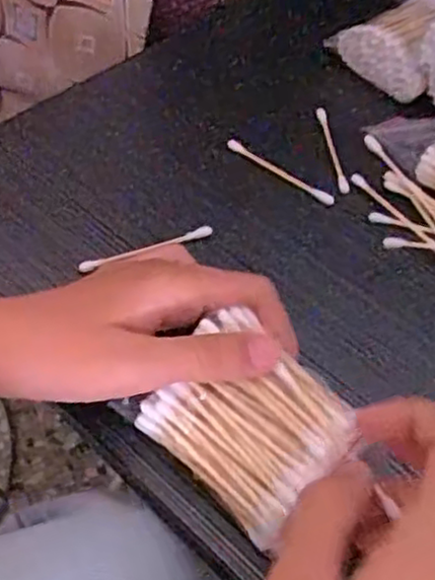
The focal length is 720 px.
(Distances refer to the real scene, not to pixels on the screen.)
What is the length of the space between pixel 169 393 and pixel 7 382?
61mm

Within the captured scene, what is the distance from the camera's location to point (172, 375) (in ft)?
0.864

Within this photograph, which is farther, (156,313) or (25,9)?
(25,9)

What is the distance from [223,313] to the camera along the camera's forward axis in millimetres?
284

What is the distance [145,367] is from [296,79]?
0.262 meters

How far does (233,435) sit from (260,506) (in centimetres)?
2.7

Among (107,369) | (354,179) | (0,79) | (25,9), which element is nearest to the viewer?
(107,369)

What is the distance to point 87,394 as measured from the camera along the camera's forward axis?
10.60 inches

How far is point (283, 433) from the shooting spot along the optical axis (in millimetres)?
269

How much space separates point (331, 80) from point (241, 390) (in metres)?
0.262

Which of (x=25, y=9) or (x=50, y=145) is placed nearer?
(x=50, y=145)

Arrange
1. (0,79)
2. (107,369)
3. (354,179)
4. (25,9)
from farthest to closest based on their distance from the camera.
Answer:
(0,79) → (25,9) → (354,179) → (107,369)

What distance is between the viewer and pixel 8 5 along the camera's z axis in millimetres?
535

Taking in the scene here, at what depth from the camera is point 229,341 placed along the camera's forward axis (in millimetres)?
268

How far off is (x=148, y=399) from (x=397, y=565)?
11.0cm

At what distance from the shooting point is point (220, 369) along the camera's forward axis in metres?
0.265

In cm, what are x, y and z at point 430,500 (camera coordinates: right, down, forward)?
(6.0, 6.0, 21.2)

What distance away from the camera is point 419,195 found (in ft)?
1.307

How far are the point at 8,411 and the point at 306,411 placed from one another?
2.077 feet

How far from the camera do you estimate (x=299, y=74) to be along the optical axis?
1.515 ft

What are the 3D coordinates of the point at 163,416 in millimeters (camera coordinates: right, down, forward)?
(-21, 48, 277)

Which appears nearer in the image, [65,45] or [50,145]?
[50,145]

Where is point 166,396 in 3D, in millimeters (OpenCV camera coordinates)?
(-19, 41, 274)
